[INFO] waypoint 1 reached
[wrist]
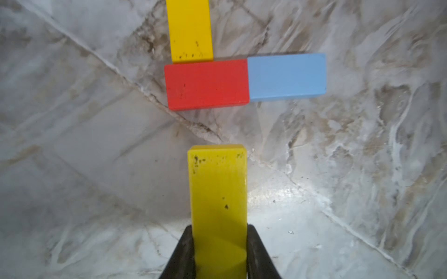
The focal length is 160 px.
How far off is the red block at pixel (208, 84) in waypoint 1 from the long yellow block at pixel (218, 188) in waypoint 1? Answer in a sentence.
The Euclidean distance from the long yellow block at pixel (218, 188) in waypoint 1 to the red block at pixel (208, 84) in waypoint 1 measures 6.8 cm.

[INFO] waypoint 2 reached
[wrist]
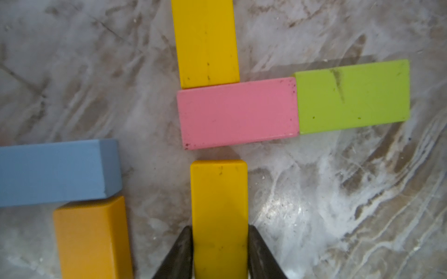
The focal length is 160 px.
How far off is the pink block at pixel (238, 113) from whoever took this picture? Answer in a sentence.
The distance between the camera and the pink block at pixel (238, 113) comes out to 7.8 cm.

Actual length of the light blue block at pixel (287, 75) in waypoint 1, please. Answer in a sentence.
The span of the light blue block at pixel (287, 75) in waypoint 1 along its longest direction is 5.9 cm.

